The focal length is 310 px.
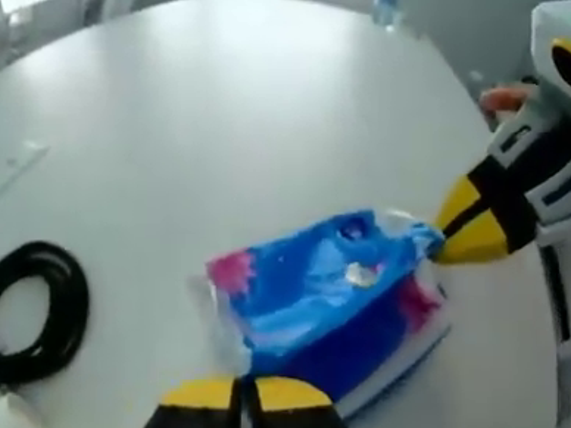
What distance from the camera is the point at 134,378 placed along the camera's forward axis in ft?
0.468

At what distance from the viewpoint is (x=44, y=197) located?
22.7 centimetres

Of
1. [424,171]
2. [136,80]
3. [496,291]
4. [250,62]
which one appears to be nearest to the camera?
[496,291]

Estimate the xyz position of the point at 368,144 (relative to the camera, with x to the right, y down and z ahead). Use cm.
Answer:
(9.7, -8.0, 34.7)

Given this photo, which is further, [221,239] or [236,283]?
[221,239]

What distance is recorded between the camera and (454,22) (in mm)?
1490

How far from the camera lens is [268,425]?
0.221 feet

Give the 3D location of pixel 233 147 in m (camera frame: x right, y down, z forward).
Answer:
(-0.051, -0.067, 0.306)

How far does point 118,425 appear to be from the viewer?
12.1cm

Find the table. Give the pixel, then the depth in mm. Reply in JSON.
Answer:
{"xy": [200, 118], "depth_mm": 343}

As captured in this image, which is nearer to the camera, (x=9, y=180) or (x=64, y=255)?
(x=64, y=255)

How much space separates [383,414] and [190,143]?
29.0 centimetres

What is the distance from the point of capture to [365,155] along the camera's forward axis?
0.330m

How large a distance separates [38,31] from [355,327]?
2.516 metres

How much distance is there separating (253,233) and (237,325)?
0.375 ft

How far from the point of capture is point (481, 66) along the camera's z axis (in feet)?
5.210

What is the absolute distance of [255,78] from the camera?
1.470 feet

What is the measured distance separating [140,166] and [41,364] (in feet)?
0.645
